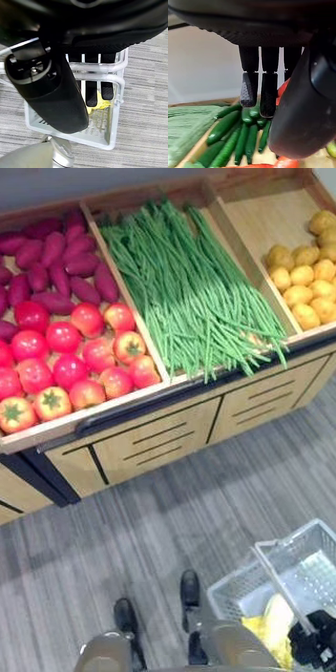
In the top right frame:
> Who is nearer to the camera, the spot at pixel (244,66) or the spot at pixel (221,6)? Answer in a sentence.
The nearer one is the spot at pixel (221,6).
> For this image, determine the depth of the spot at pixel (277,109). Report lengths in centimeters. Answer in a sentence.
It's 8.4 centimetres away.
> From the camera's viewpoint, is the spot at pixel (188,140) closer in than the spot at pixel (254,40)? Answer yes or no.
No
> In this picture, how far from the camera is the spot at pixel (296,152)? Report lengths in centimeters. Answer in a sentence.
It's 8.2 centimetres away.
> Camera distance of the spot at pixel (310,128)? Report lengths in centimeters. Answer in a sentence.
It's roughly 6.5 centimetres from the lens.
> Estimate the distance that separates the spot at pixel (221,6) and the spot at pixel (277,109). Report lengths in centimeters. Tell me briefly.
~6.0 centimetres
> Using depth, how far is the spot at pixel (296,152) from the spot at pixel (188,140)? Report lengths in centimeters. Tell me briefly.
Best guess: 41.5 centimetres.
